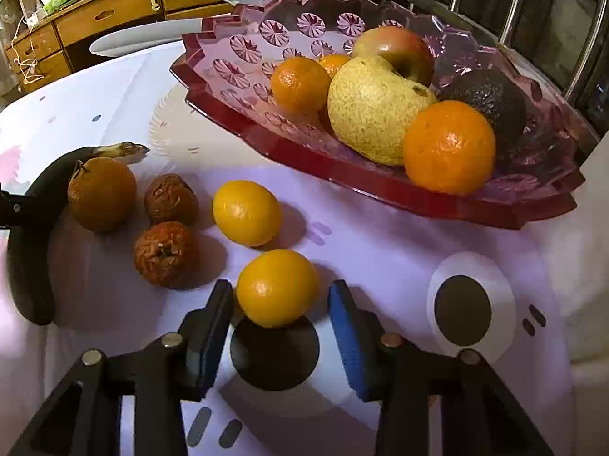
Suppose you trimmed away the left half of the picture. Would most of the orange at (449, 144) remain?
Yes
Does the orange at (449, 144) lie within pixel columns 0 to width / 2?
No
